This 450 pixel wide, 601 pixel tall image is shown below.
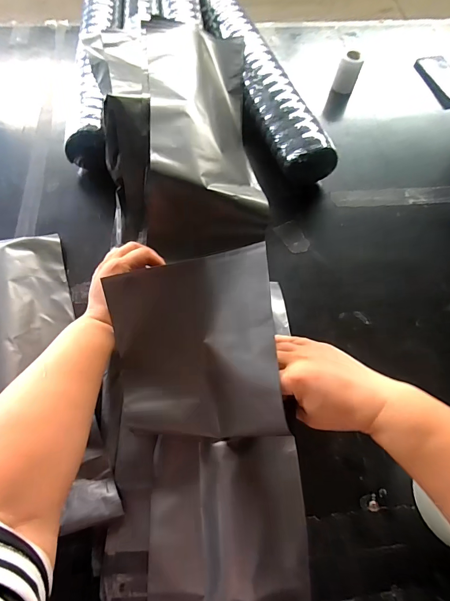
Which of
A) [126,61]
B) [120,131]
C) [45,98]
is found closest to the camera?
[120,131]

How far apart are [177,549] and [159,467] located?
87 millimetres

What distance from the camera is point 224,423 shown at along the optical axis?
39.1cm

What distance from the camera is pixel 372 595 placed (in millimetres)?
390

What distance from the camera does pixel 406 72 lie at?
91.9 centimetres

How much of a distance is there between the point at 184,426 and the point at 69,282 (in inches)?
11.75

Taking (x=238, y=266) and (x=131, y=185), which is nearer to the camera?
(x=238, y=266)

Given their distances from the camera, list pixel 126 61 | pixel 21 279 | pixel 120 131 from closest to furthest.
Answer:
pixel 21 279, pixel 120 131, pixel 126 61

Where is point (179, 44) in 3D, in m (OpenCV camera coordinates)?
(-0.090, -0.501, 0.688)

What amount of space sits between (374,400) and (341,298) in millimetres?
267

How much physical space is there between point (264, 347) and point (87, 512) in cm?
27.4

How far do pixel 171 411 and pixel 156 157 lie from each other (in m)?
0.375

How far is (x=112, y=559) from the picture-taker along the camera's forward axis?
0.367 m

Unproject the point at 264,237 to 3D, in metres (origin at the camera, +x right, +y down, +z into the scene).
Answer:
(0.068, -0.110, 0.607)

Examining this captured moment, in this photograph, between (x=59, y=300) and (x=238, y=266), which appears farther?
(x=59, y=300)

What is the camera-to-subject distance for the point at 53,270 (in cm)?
53.0

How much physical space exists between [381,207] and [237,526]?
58.7cm

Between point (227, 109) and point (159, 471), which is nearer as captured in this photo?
point (159, 471)

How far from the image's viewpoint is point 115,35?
2.256 ft

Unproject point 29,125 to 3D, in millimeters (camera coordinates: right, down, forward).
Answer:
(-393, -351, 683)

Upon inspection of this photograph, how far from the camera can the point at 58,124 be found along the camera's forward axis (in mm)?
691

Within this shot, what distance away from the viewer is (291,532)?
38.0 cm

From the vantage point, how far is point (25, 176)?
63.4cm
